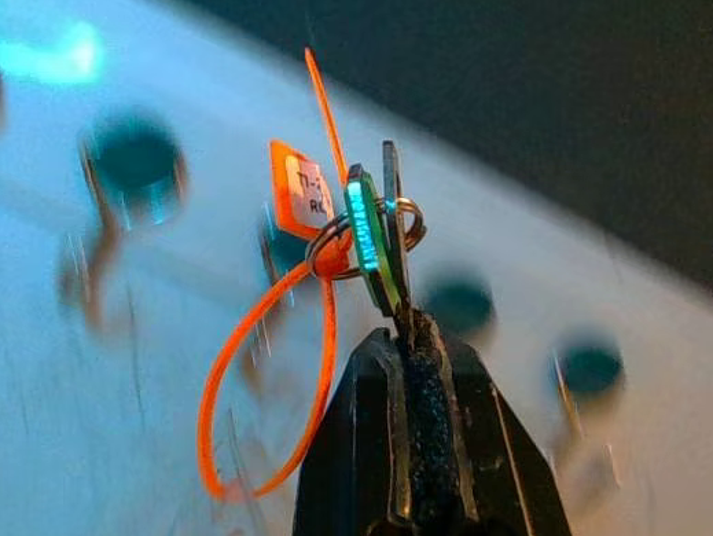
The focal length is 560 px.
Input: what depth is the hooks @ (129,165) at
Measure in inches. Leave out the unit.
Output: 5.9
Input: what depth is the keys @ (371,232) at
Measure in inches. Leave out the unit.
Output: 3.9
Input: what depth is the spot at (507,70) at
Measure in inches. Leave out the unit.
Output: 7.1
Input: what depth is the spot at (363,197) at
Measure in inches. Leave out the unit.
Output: 4.0
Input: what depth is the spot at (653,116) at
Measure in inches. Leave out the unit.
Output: 7.5
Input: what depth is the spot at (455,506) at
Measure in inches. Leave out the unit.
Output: 2.7
